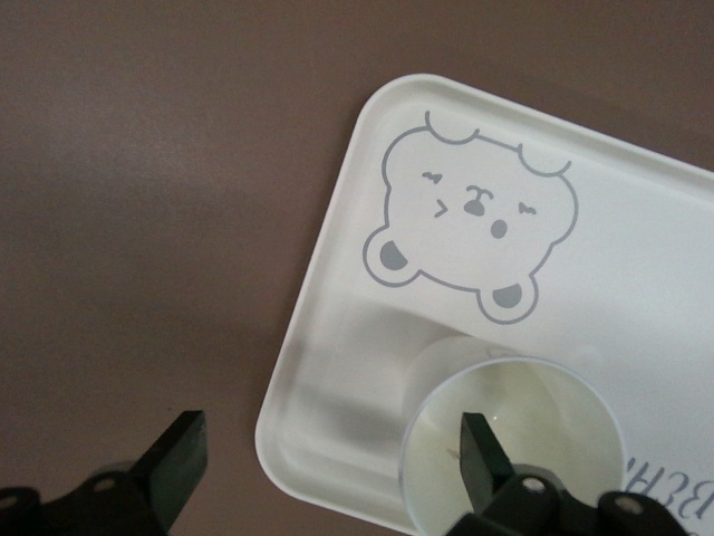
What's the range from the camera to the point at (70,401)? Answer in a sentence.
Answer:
In camera coordinates, the point at (70,401) has a depth of 22.9 centimetres.
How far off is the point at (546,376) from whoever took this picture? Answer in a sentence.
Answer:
Measured from the camera, the point at (546,376) is 20.1 centimetres away.
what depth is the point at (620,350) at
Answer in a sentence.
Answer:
The point at (620,350) appears at a camera distance of 22.5 centimetres.
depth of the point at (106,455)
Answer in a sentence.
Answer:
The z-distance from the camera to the point at (106,455) is 23.1 centimetres.
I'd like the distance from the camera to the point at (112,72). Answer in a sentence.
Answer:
The point at (112,72) lies at roughly 21.9 centimetres from the camera.
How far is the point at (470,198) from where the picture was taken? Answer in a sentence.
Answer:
The range from the camera to the point at (470,198) is 22.0 centimetres.
